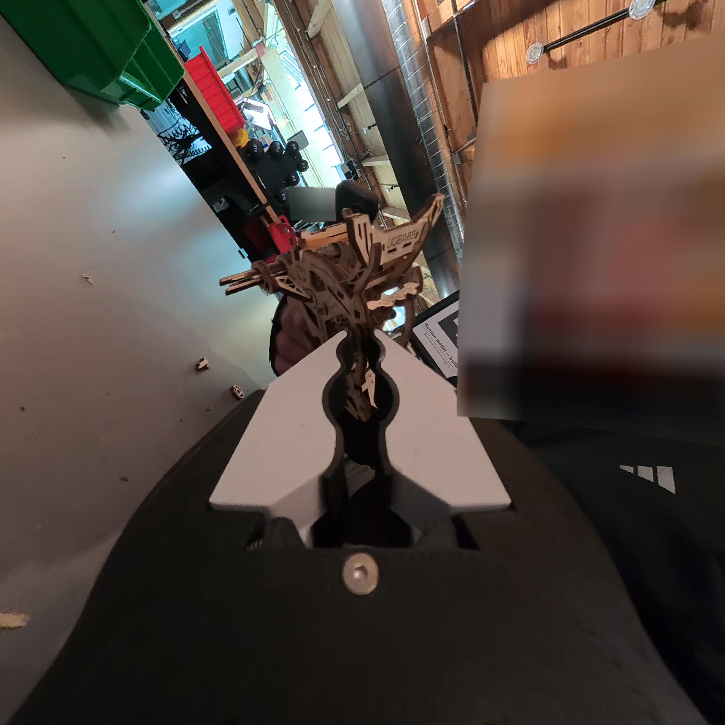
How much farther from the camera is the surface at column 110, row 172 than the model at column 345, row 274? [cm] 14.7 centimetres.
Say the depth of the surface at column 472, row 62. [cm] 329.0 centimetres.
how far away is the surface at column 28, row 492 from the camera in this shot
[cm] 9.5 centimetres.
